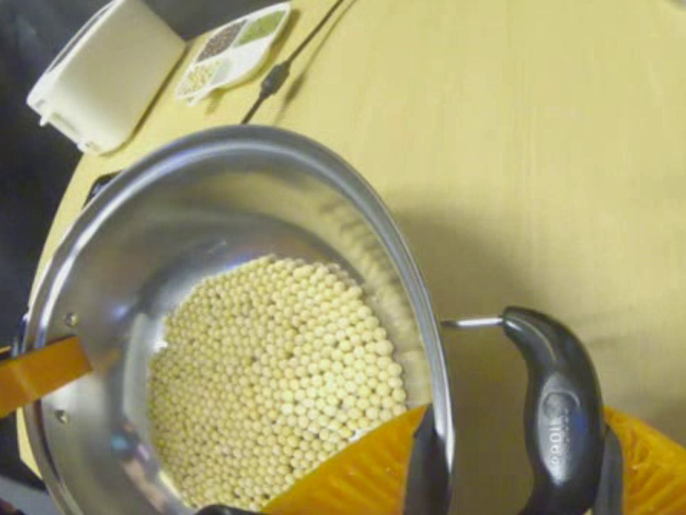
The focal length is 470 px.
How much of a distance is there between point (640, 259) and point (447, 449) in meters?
0.184

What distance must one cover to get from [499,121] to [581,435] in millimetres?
276

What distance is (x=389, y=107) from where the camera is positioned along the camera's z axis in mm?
378

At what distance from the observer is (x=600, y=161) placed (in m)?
0.259

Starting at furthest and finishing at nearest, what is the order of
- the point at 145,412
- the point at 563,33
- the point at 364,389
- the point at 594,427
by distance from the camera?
the point at 563,33 > the point at 145,412 > the point at 364,389 > the point at 594,427

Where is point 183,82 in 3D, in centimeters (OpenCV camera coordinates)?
(-23.4, -25.0, 56.5)

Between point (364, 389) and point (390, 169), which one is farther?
point (390, 169)

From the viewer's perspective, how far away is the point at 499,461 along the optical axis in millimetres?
221

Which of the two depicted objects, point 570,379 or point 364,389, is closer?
point 570,379

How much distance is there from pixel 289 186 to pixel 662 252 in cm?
20.7

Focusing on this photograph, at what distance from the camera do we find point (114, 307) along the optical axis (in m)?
0.284

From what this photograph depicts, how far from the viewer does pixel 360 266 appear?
0.731 feet

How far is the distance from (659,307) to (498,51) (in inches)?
10.96

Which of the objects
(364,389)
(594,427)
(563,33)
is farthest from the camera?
(563,33)

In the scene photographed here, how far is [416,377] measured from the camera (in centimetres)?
19.6

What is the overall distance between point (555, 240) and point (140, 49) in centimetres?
62.7

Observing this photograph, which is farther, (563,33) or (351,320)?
(563,33)

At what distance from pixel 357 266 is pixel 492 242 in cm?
10.3

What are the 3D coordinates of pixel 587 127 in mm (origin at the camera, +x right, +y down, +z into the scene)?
(164, -103, 273)

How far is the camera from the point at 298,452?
21.8 centimetres

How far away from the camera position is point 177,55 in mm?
630

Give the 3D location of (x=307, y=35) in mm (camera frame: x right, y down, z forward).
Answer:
(-62, -294, 502)

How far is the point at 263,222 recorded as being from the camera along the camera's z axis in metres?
0.246
